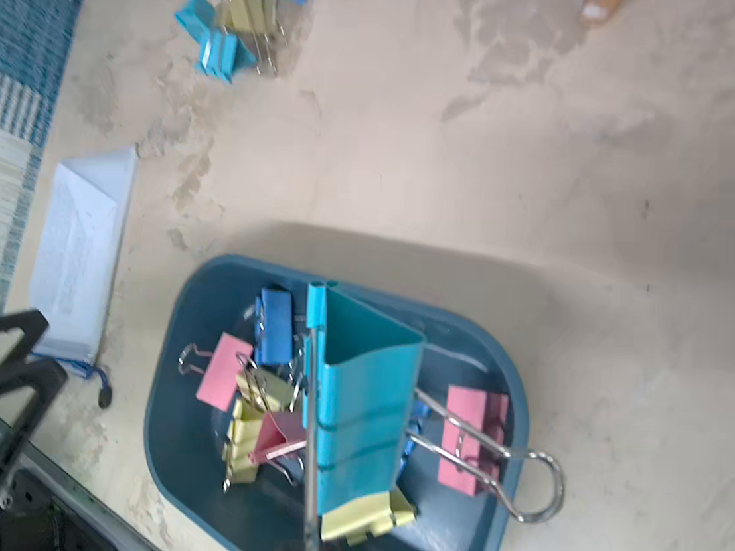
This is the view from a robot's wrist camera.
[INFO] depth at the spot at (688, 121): 11 inches
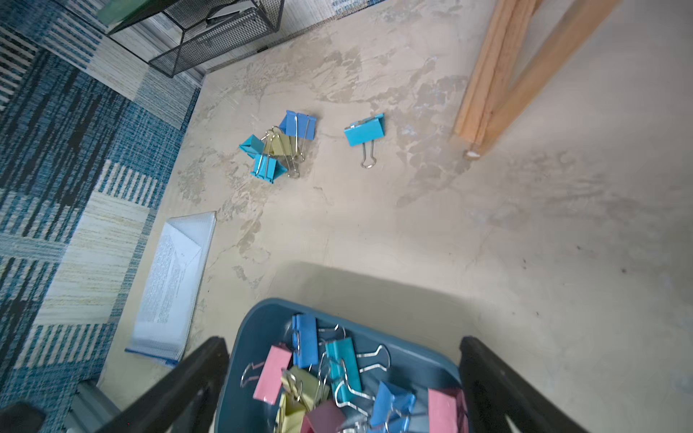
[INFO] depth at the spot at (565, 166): 9 inches
